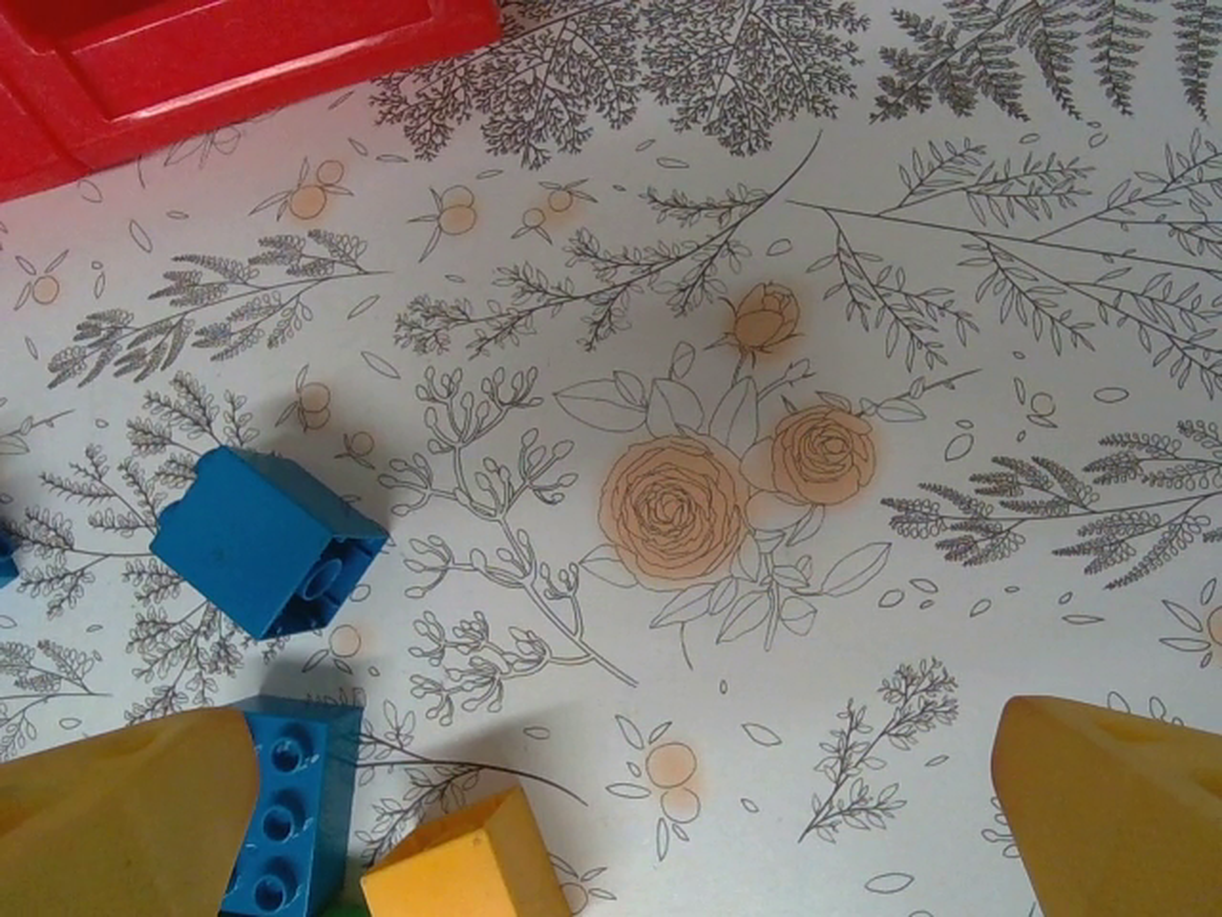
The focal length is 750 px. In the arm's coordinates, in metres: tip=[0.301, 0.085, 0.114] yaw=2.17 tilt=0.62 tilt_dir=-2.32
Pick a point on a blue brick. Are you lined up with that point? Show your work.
Blue brick: at (6, 545)
Spot straight below the gripper: (681, 658)
Gap right in the image ≈ -0.198 m
Gap up in the image ≈ 0.032 m
Image right, in the arm's axes = (cos(yaw), sin(yaw)) = (cos(2.17), sin(2.17)) = (-0.564, 0.826)
Image up, in the arm's axes = (-sin(yaw), cos(yaw)) = (-0.826, -0.564)
Move = gap right × image right + gap up × image up = -0.198 × (-0.564, 0.826) + 0.032 × (-0.826, -0.564) = (0.085, -0.182) m
New position = tip + move = (0.301, 0.085) + (0.085, -0.182) = (0.386, -0.097) m
Distance to move = √(0.085² + (-0.182)²) = 0.201 m
Lined up (within 0.02 m)? 0.201 ≥ 0.02, so no
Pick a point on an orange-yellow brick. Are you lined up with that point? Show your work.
Orange-yellow brick: at (472, 864)
Spot straight below the gripper: (681, 658)
Gap right in the image ≈ -0.045 m
Gap up in the image ≈ -0.042 m
Image right, in the arm's axes = (cos(yaw), sin(yaw)) = (cos(2.17), sin(2.17)) = (-0.564, 0.826)
Image up, in the arm's axes = (-sin(yaw), cos(yaw)) = (-0.826, -0.564)
Move = gap right × image right + gap up × image up = -0.045 × (-0.564, 0.826) + (-0.042) × (-0.826, -0.564) = (0.060, -0.013) m
New position = tip + move = (0.301, 0.085) + (0.060, -0.013) = (0.361, 0.072) m
Distance to move = √(0.060² + (-0.013)²) = 0.061 m
Lined up (within 0.02 m)? 0.061 ≥ 0.02, so no
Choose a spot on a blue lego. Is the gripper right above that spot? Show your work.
Blue lego: at (273, 545)
Spot straight below the gripper: (681, 658)
Gap right in the image ≈ -0.094 m
Gap up in the image ≈ 0.029 m
Image right, in the arm's axes = (cos(yaw), sin(yaw)) = (cos(2.17), sin(2.17)) = (-0.564, 0.826)
Image up, in the arm's axes = (-sin(yaw), cos(yaw)) = (-0.826, -0.564)
Move = gap right × image right + gap up × image up = -0.094 × (-0.564, 0.826) + 0.029 × (-0.826, -0.564) = (0.029, -0.094) m
New position = tip + move = (0.301, 0.085) + (0.029, -0.094) = (0.330, -0.009) m
Distance to move = √(0.029² + (-0.094)²) = 0.098 m
Lined up (within 0.02 m)? 0.098 ≥ 0.02, so no
